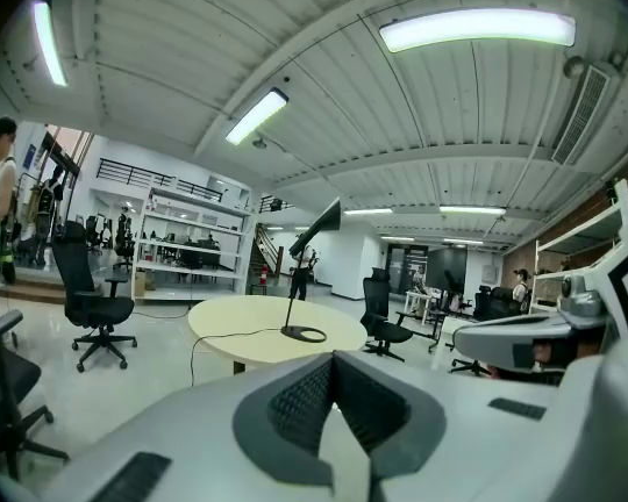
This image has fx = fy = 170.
depth gap the surface at [265, 292] vs the surface at [194, 284]: 0.7 m
farther item, the surface at [286, 234] vs the surface at [385, 141]: the surface at [286, 234]
the surface at [245, 273] camera depth: 3.7 m
the surface at [445, 153] depth estimate: 1.8 m
